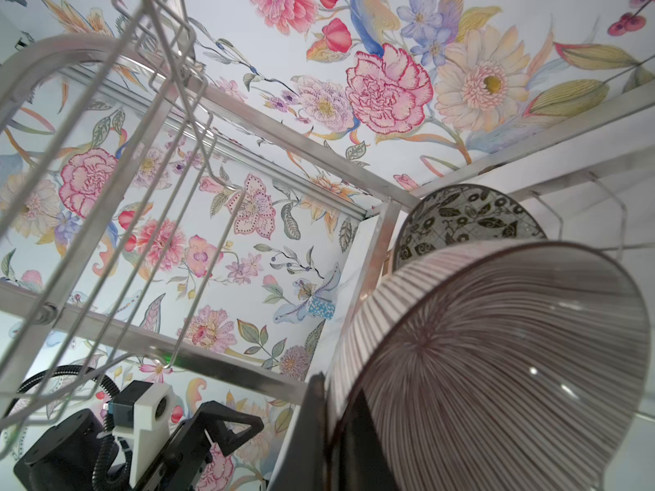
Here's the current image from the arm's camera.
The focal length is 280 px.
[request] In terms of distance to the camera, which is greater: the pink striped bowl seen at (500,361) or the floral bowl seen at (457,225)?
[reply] The floral bowl, it's more distant.
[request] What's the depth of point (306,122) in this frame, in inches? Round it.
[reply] 21 inches.
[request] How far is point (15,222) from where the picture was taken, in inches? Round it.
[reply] Point (15,222) sits about 26 inches away.
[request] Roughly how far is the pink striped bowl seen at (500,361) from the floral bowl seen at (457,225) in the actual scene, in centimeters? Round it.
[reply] They're about 11 centimeters apart.
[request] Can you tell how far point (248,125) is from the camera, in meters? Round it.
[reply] The depth is 0.21 meters.
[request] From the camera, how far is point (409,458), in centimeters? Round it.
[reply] 12 centimeters.
